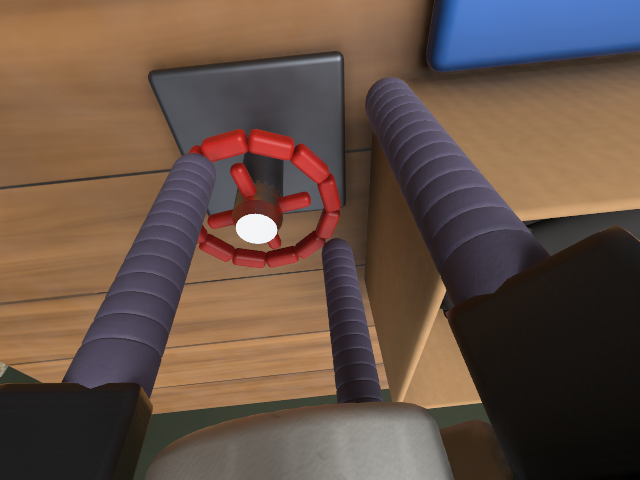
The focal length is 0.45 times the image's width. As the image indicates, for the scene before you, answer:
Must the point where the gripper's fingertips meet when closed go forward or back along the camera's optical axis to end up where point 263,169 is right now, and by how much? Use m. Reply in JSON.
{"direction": "forward", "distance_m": 0.041}

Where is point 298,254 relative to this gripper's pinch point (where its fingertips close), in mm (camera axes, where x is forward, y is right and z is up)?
(57, -8, -39)

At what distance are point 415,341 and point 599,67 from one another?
0.664ft

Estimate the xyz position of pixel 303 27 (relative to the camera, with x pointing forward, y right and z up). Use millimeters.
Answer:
(174, -10, 124)

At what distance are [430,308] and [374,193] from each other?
0.12m

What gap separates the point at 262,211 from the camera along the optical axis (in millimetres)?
155

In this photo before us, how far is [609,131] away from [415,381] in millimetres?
223

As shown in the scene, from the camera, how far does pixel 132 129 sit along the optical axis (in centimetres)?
20.7

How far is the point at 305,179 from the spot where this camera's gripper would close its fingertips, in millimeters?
99

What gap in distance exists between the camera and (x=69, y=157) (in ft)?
0.71

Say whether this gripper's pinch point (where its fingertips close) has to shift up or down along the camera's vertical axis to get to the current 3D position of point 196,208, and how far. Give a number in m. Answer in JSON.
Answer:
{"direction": "down", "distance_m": 0.019}

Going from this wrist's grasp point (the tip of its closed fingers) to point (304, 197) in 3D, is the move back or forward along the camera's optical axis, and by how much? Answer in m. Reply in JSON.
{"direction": "forward", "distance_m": 0.027}

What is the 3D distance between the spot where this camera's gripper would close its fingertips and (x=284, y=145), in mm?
19

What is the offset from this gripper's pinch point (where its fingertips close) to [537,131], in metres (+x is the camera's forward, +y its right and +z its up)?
(-0.003, 0.104, 0.020)

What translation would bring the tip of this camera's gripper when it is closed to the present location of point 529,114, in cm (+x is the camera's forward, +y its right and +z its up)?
(0.9, 10.9, 3.2)

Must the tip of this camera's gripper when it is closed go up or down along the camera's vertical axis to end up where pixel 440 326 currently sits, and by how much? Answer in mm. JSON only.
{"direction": "down", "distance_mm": 116}

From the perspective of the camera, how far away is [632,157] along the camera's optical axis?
0.12 m

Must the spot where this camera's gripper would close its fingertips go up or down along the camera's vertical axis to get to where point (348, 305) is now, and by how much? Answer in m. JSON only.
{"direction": "down", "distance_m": 0.058}

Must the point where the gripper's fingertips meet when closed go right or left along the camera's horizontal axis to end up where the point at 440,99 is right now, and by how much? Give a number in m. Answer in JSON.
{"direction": "right", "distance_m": 0.074}

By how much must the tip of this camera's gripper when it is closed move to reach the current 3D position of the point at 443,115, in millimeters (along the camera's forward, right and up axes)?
(15, 70, 34)
